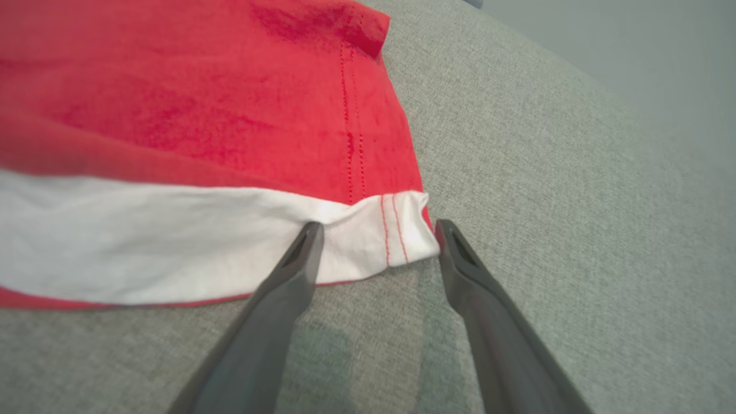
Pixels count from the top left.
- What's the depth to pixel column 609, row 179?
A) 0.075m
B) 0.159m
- B)
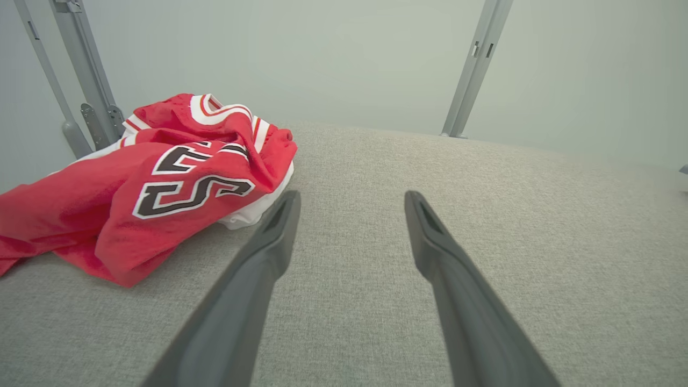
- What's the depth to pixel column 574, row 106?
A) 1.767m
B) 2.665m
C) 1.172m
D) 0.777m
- D)
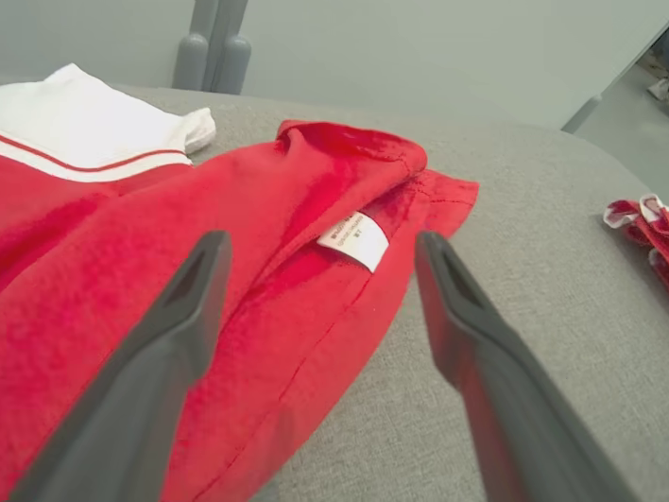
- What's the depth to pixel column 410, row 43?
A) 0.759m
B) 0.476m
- A)
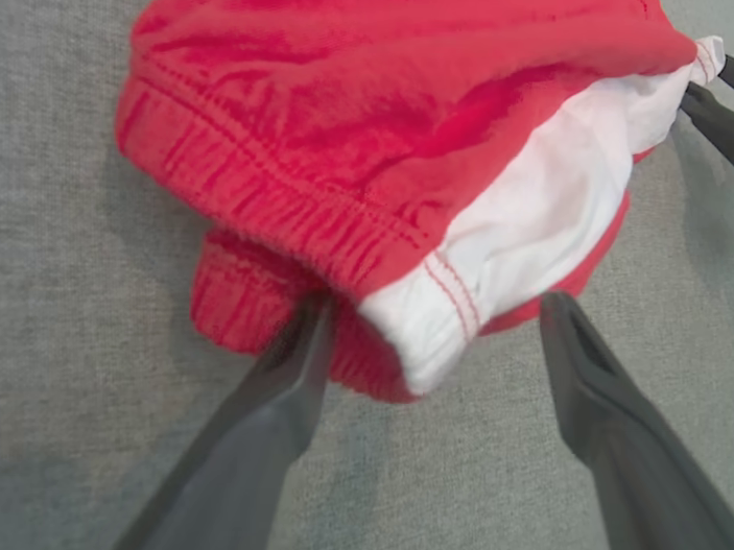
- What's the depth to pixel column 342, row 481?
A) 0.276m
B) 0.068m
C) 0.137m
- C)
